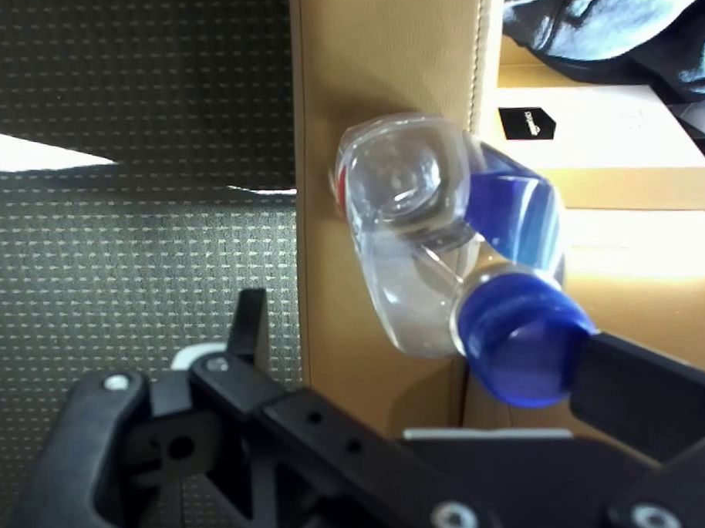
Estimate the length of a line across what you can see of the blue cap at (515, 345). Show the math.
Actual span ≈ 3.7 cm
Opposite edges: (493, 394), (544, 281)
Span in pixels = √((544 - 493)² + (394 - 281)²) = 124 px
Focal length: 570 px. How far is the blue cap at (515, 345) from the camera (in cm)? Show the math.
Distance from the camera = focal length × actual span / span in pixels = 570 × 3.7 / 124 = 17.0 cm
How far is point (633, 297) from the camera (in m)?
0.339
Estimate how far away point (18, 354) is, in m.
1.131
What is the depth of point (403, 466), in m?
0.080
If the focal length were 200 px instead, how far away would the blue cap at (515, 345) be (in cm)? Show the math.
Distance from the camera = focal length × actual span / span in pixels = 200 × 3.7 / 124 = 6.0 cm
